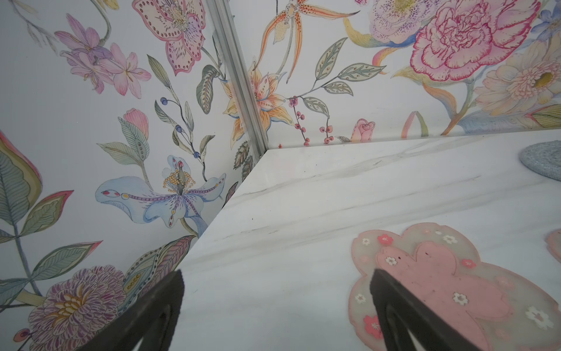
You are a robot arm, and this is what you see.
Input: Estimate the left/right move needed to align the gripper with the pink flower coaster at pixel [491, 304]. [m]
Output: About 0.178 metres right, I think.
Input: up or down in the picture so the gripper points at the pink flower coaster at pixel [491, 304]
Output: Go down.
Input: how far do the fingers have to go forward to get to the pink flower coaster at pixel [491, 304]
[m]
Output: About 0.037 metres.
